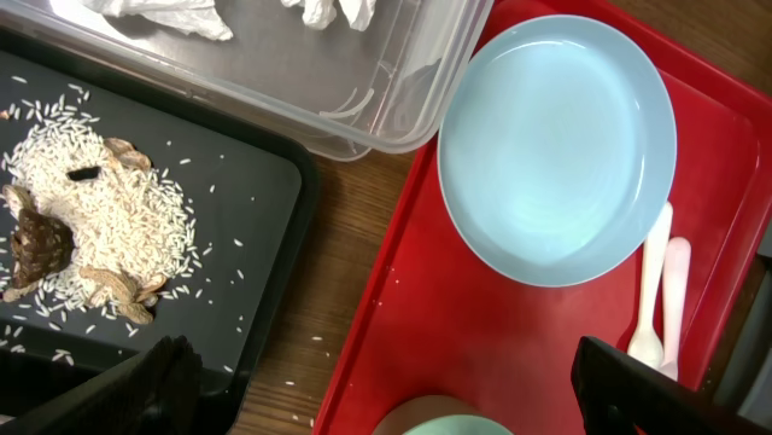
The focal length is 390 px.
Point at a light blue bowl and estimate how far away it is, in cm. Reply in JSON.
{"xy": [559, 128], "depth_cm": 28.6}
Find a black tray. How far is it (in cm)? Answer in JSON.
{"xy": [267, 169], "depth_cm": 24.9}
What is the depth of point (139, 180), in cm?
23.2
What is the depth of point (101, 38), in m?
0.217
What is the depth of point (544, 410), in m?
0.313
